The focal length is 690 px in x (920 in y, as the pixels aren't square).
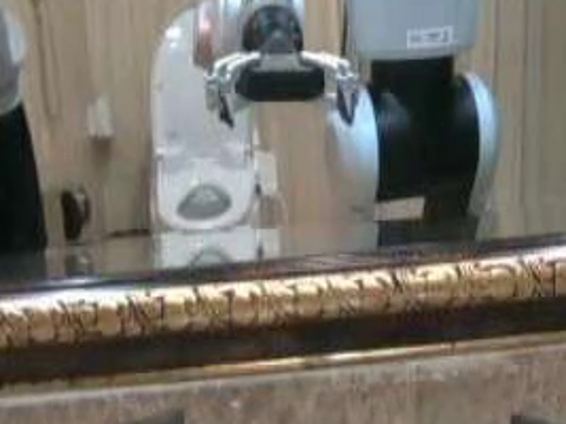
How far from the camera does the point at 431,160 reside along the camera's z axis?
0.53 metres

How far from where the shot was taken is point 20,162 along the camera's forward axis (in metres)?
0.89

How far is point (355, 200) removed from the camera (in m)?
0.53

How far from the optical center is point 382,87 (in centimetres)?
52.5

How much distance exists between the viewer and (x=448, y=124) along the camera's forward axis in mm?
536

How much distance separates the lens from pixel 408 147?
20.64 inches

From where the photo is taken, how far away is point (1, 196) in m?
0.89

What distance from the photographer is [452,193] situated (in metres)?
0.55

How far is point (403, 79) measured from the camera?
0.52 metres
